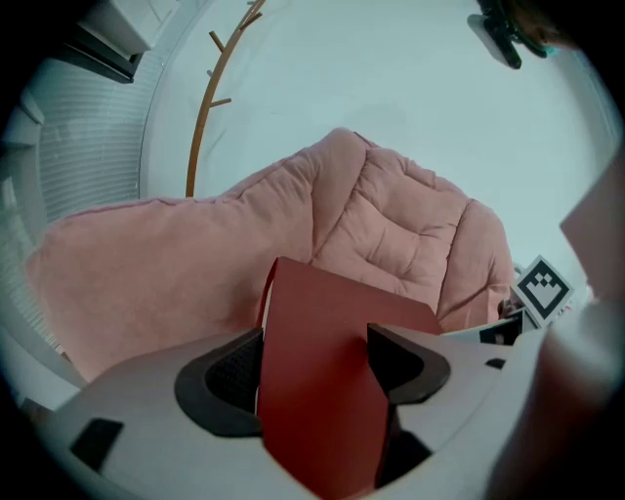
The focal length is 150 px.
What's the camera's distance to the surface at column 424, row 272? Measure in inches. 12.6 in
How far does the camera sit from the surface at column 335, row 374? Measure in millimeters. 68 mm
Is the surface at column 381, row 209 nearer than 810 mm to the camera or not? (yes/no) yes
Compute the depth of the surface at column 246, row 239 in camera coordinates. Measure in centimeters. 14.9 cm
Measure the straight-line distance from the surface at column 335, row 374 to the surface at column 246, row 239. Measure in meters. 0.143 m
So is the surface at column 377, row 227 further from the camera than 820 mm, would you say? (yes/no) no
